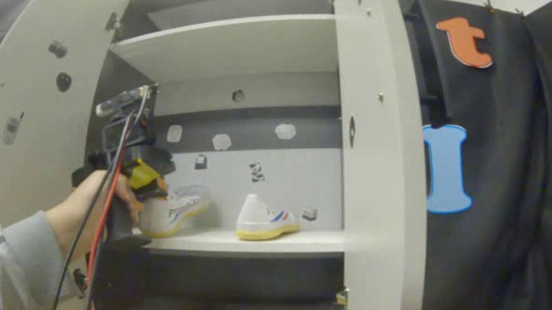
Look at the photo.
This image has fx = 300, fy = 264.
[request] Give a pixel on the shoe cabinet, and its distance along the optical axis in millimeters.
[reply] x=232, y=98, 799 mm
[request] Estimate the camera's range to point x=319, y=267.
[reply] 692 mm.
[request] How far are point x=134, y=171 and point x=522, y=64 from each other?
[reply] 1371 mm.
